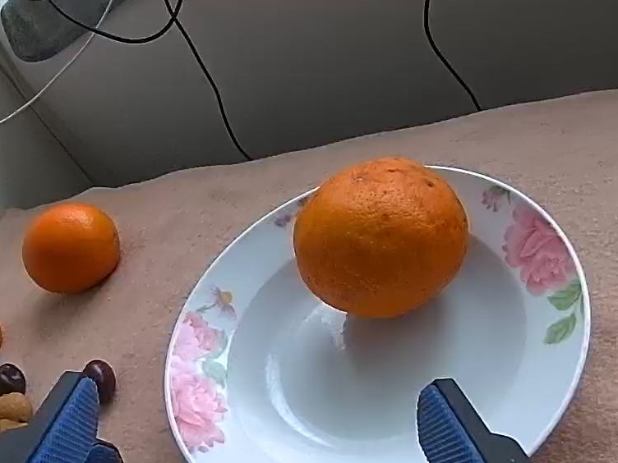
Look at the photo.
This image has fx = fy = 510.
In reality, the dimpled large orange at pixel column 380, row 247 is 70 mm wide.
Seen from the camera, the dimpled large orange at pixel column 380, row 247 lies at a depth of 179 mm.
